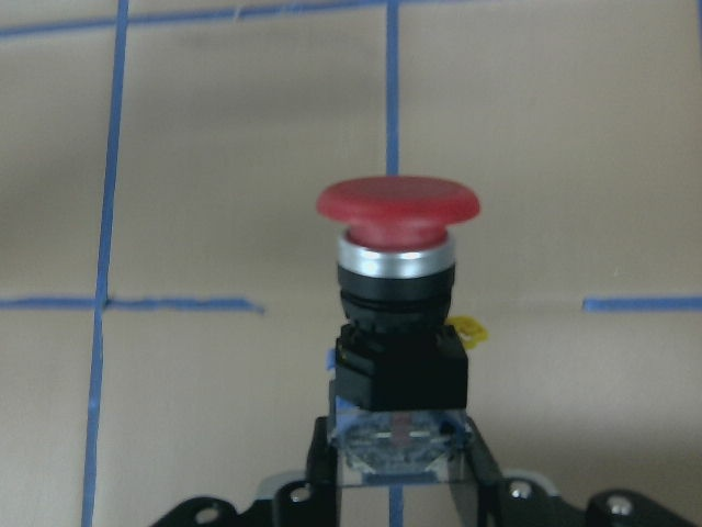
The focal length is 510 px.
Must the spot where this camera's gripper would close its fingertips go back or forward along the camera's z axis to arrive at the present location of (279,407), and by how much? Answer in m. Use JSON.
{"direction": "forward", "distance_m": 0.225}

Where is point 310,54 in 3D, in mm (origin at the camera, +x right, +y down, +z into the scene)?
(-36, -176, 424)

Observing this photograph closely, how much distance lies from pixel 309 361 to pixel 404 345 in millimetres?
270

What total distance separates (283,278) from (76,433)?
20.6 centimetres

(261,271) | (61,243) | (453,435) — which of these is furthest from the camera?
(61,243)

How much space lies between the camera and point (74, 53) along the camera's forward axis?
455 millimetres

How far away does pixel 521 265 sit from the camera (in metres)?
0.379

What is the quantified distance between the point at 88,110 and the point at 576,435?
0.473m

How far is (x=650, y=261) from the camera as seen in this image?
36.8cm

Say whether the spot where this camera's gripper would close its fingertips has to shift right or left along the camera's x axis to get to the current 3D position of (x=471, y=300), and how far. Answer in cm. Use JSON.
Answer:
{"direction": "right", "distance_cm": 7.5}

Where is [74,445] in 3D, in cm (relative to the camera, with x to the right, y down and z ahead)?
(-22.2, 14.2, 40.2)

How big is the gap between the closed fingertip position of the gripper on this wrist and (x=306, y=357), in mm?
234

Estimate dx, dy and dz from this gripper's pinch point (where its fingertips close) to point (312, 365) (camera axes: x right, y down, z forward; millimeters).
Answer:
(-44, 18, 227)

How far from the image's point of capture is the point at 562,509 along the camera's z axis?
0.103 meters

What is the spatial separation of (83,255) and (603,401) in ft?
1.380

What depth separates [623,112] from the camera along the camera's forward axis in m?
0.386

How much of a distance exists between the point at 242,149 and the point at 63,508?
31.7 centimetres

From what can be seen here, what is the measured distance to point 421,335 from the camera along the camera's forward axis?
0.128m

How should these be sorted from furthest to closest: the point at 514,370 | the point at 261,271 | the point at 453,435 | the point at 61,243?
the point at 61,243 > the point at 261,271 > the point at 514,370 > the point at 453,435

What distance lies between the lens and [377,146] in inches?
15.97

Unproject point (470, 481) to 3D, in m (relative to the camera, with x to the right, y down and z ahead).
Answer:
(0.028, 0.052, 0.123)

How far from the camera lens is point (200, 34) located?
0.441 metres

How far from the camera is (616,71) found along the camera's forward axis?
390 mm

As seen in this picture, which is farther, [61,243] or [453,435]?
[61,243]

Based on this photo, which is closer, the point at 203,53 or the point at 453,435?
the point at 453,435

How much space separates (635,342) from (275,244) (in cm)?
27.5
